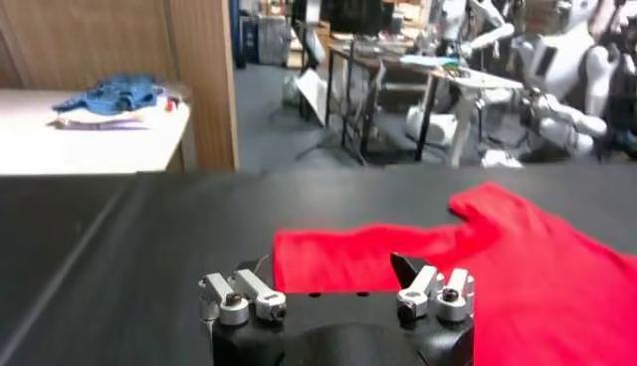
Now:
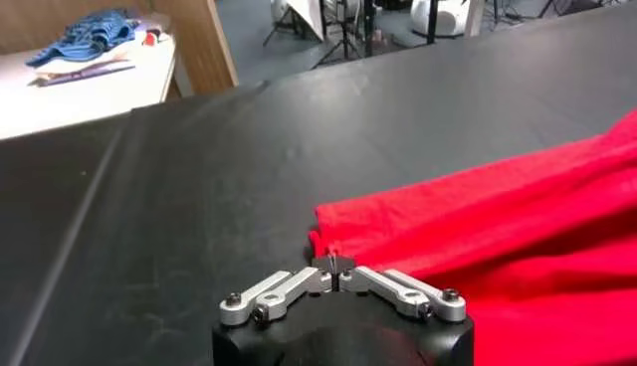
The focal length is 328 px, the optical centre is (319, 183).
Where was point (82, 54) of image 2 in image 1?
[105, 109]
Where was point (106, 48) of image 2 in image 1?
[129, 108]
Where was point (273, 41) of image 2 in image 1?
[278, 116]
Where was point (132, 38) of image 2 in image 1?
[154, 103]
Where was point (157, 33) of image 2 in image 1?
[177, 101]
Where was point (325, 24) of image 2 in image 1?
[329, 112]
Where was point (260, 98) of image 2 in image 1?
[255, 185]
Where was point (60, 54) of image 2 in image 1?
[85, 105]
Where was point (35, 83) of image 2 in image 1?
[53, 124]
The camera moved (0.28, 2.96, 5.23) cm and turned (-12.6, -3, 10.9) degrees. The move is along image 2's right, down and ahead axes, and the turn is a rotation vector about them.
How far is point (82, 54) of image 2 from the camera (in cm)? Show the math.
Match in image 1: (105, 109)
Lens distortion: small
Without the rotation = (105, 109) rotated by (12.6, 3, -10.9) degrees = (99, 76)
Disparity in y = 76 - 54 = 22 px
Pixels from centre = 76 - 183 = -107 px
Depth = (focal length × move down - pixels from centre × move ahead) / disparity = (328 × 2.96 - (-107) × 5.23) / 22 = (970.88 - (-559.61)) / 22 = 1530.49 / 22 = 69.6 cm
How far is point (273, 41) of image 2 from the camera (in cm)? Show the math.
Match in image 1: (278, 116)
Lens distortion: small
Without the rotation = (278, 116) rotated by (12.6, 3, -10.9) degrees = (273, 45)
Disparity in y = 45 - 41 = 4 px, too small to triangulate
Estimated depth ≈ 314.6 cm
